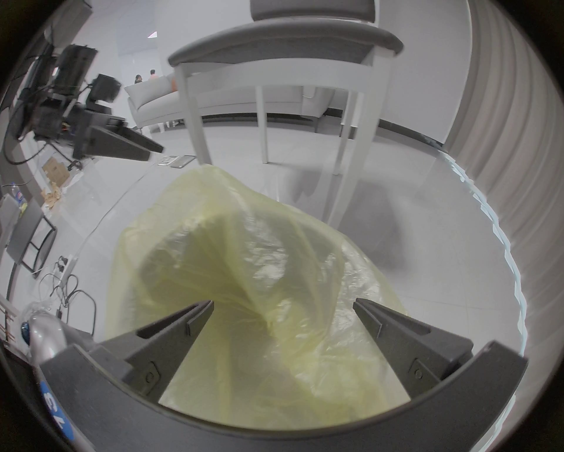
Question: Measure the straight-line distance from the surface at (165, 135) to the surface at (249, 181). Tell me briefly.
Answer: The actual distance between the surface at (165, 135) and the surface at (249, 181) is close to 156.0cm.

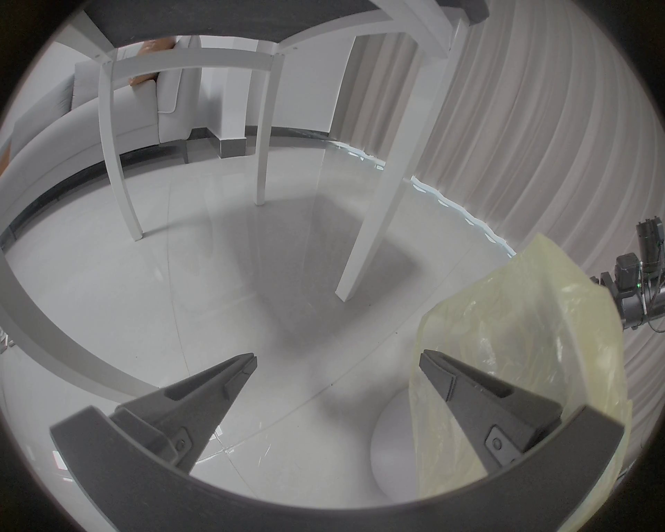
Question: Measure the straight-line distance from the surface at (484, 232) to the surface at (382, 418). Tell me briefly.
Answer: The actual distance between the surface at (484, 232) and the surface at (382, 418) is close to 125.9cm.

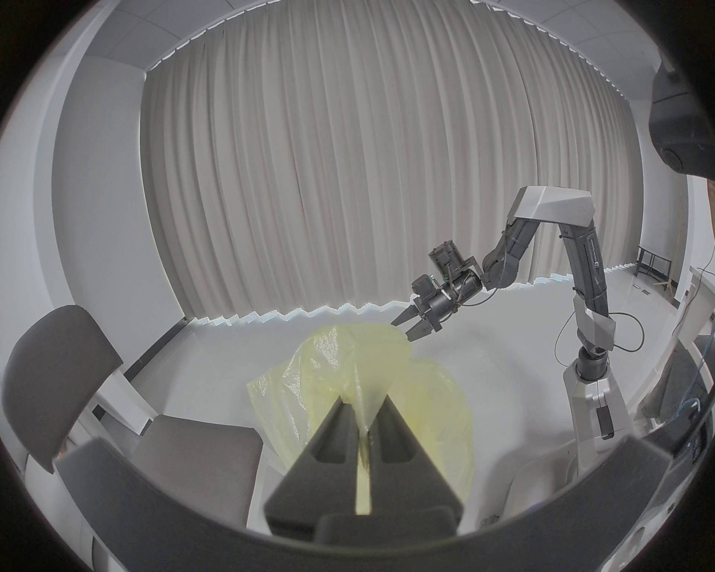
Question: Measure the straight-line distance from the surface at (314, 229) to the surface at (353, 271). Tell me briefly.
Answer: The actual distance between the surface at (314, 229) and the surface at (353, 271) is close to 41.5cm.

